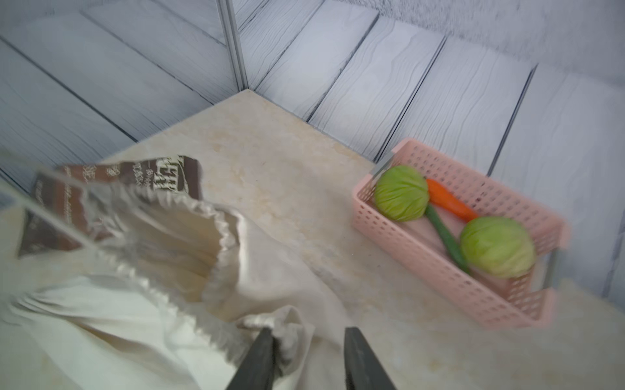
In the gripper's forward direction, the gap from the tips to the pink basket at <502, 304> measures 13.4 cm.
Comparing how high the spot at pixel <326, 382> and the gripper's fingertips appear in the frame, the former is lower.
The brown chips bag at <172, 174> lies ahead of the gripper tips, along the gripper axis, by 34.4 cm.
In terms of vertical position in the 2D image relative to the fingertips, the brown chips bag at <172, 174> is further up.
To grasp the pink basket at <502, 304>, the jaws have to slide right.
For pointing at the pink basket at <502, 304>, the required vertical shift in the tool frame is down.
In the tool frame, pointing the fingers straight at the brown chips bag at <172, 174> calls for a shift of 27.0 cm to the left and 4.8 cm down.
